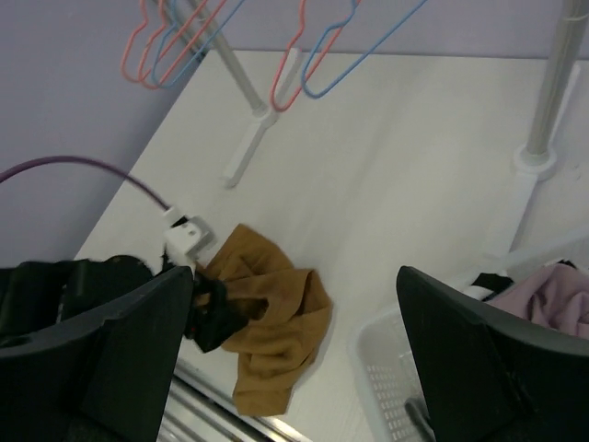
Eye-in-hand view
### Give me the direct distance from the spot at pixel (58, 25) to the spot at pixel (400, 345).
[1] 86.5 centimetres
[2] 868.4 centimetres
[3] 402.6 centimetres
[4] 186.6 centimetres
1

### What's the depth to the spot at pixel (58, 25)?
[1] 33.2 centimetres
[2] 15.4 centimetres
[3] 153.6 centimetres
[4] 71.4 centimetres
4

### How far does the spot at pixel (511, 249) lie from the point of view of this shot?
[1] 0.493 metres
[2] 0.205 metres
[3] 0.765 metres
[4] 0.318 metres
1

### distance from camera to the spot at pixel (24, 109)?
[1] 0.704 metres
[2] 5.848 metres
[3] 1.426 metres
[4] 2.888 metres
1

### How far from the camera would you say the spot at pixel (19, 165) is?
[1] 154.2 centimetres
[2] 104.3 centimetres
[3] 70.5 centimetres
3

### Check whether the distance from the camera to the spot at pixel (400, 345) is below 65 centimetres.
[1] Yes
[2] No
1

